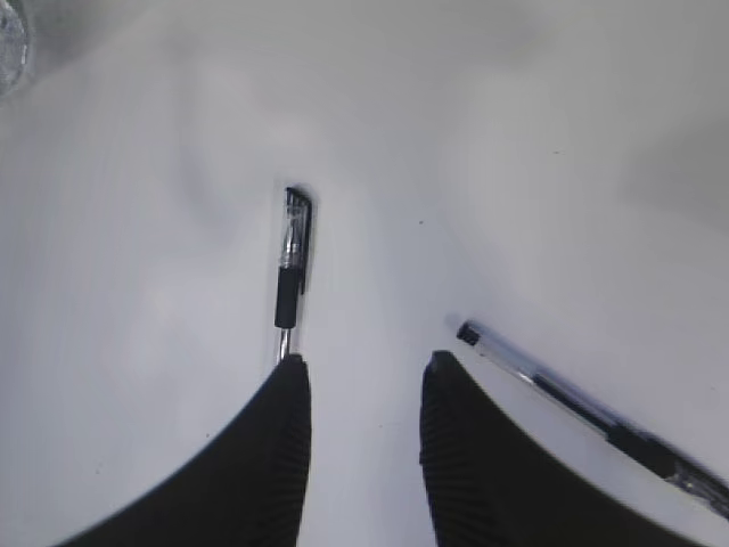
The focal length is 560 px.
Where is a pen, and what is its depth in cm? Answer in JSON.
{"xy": [297, 207], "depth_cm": 26.3}
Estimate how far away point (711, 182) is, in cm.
24.2
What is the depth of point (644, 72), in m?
0.239
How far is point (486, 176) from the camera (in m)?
0.254
